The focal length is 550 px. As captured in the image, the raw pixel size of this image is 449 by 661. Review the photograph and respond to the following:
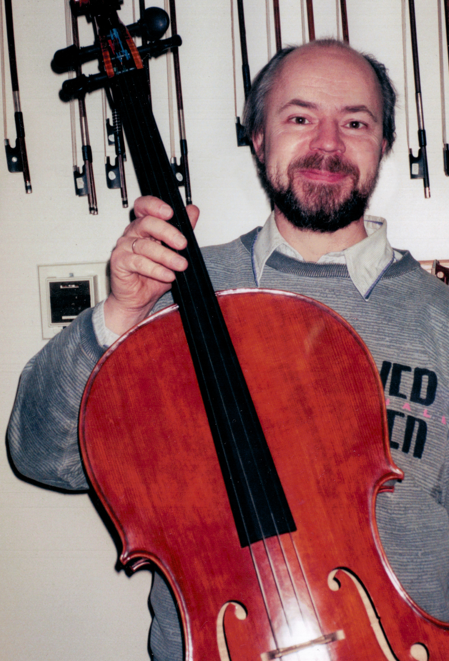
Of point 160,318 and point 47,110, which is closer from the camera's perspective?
point 160,318

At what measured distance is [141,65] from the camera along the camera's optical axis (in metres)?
1.00

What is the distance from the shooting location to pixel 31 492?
4.84 feet

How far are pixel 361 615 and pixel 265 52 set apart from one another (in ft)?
4.30

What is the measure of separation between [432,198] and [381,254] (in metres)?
0.40

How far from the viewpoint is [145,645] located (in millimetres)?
1431

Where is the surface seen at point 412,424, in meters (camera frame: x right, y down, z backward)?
(0.34, 0.17, -0.98)

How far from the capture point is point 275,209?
4.04 feet

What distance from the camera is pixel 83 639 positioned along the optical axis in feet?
4.73

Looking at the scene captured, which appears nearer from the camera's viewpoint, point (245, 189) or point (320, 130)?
point (320, 130)

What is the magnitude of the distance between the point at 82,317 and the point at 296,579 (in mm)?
542

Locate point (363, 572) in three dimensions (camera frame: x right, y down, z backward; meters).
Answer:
(0.16, 0.29, -0.65)

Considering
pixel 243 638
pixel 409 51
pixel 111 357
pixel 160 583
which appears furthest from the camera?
pixel 409 51

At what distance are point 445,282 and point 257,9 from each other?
0.85 m

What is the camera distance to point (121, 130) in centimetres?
139

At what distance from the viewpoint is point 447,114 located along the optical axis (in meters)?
1.39

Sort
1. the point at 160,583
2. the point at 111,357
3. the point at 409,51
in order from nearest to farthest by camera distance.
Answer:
the point at 111,357
the point at 160,583
the point at 409,51

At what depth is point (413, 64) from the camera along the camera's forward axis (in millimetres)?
1344

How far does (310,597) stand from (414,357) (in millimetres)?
522

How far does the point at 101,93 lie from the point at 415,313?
0.98 meters

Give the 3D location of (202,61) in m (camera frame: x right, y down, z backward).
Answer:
(-0.06, -0.71, -1.42)

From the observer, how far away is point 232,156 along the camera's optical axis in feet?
4.70

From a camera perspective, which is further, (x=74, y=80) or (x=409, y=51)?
(x=409, y=51)
